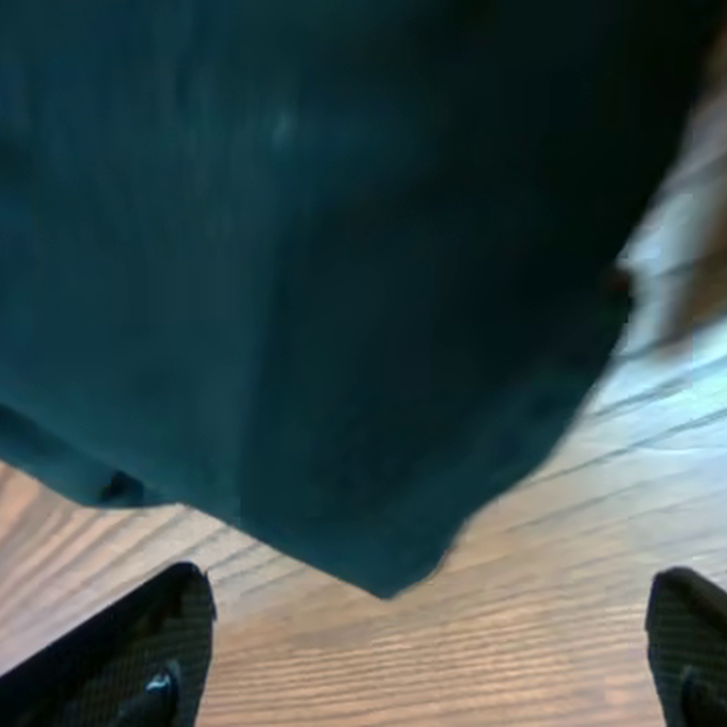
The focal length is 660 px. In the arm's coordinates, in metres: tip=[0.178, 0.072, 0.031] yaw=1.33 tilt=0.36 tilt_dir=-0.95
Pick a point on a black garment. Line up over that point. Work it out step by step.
Black garment: pixel (213, 233)
Where the gripper would land: (473, 435)
Offset right in the picture ≈ -0.046 m
Offset up in the picture ≈ 0.033 m
Picture right, in the arm's axes = (cos(yaw), sin(yaw)) = (cos(1.33), sin(1.33)) = (0.238, 0.971)
Picture up, in the arm's axes = (-sin(yaw), cos(yaw)) = (-0.971, 0.238)
Move = offset right * picture right + offset up * picture up = -0.046 * (0.238, 0.971) + 0.033 * (-0.971, 0.238) = (-0.043, -0.037) m
New position = tip + move = (0.178, 0.072) + (-0.043, -0.037) = (0.135, 0.035) m
Distance to move = sqrt((-0.043)^2 + (-0.037)^2) = 0.057 m
Lined up before the move (within 0.02 m)? 0.057 >= 0.02, so no
